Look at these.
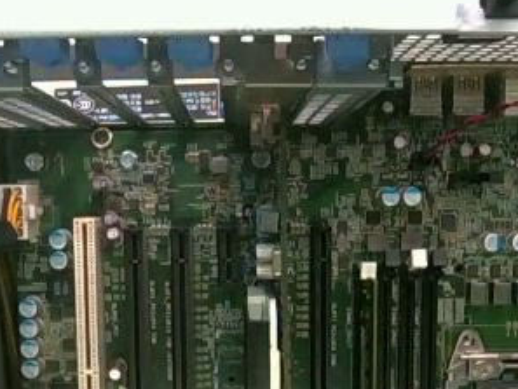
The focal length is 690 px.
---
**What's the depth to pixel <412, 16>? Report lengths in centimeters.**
The range from the camera to pixel <412, 16> is 16 centimeters.

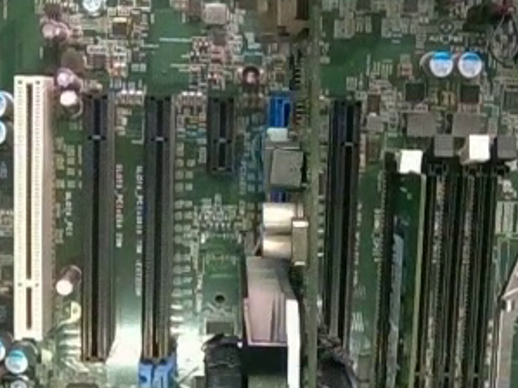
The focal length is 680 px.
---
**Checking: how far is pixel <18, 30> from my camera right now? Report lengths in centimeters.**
The distance from the camera to pixel <18, 30> is 22 centimeters.

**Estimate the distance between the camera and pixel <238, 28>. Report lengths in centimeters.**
Seen from the camera, pixel <238, 28> lies at a depth of 22 centimeters.

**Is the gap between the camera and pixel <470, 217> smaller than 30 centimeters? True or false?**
True

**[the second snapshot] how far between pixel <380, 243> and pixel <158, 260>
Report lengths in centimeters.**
A string stretched from pixel <380, 243> to pixel <158, 260> would measure 8 centimeters.

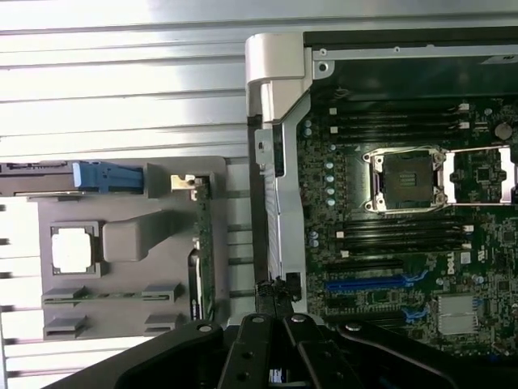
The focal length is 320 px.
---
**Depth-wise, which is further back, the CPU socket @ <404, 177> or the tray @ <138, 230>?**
Between the CPU socket @ <404, 177> and the tray @ <138, 230>, the one lying at greater depth is the CPU socket.

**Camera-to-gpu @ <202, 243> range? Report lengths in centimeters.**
The depth of the gpu @ <202, 243> is 30 centimeters.

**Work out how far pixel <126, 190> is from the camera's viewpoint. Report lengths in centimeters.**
The photo places pixel <126, 190> at a depth of 30 centimeters.

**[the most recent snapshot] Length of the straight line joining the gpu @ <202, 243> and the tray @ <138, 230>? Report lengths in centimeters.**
The gpu @ <202, 243> and the tray @ <138, 230> are 8 centimeters apart.

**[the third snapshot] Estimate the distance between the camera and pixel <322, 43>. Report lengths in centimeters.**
Pixel <322, 43> lies at roughly 21 centimeters from the camera.

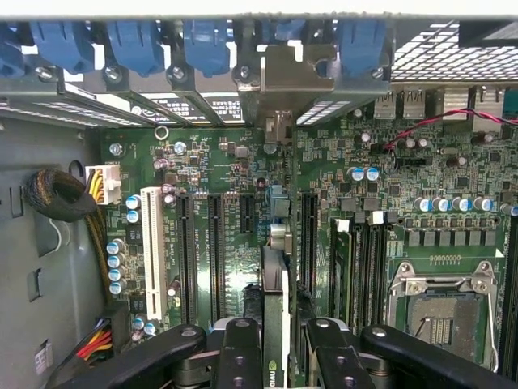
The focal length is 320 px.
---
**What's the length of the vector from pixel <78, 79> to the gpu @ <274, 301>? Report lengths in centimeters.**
distance from pixel <78, 79> to the gpu @ <274, 301> is roughly 10 centimeters

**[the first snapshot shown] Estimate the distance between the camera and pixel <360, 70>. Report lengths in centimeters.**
The camera is separated from pixel <360, 70> by 20 centimeters.

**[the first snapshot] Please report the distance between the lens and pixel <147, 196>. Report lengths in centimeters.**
Along the camera's viewing axis, pixel <147, 196> is 30 centimeters out.

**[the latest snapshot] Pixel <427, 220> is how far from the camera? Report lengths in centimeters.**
Seen from the camera, pixel <427, 220> lies at a depth of 21 centimeters.

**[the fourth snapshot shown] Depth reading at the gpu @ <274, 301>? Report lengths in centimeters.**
The camera sees the gpu @ <274, 301> at a depth of 12 centimeters.

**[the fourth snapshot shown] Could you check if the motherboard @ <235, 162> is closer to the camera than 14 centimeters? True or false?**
False

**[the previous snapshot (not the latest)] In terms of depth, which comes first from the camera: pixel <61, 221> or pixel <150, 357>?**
From the camera's viewpoint, the closer of pixel <61, 221> and pixel <150, 357> is pixel <150, 357>.

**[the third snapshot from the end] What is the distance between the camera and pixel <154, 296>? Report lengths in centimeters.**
From where the picture was taken, pixel <154, 296> is about 23 centimeters away.

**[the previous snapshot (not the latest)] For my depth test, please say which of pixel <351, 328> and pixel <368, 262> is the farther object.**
Comparing how far pixel <351, 328> and pixel <368, 262> are from the camera, the farther is pixel <368, 262>.

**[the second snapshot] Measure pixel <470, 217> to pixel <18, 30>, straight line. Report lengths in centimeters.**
The segment joining pixel <470, 217> and pixel <18, 30> has a length of 16 centimeters.

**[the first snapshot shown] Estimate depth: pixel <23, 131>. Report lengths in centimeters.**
Pixel <23, 131> sits 30 centimeters from the camera.

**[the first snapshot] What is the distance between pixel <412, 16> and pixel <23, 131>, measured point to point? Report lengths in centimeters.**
The straight-line distance between pixel <412, 16> and pixel <23, 131> is 20 centimeters.

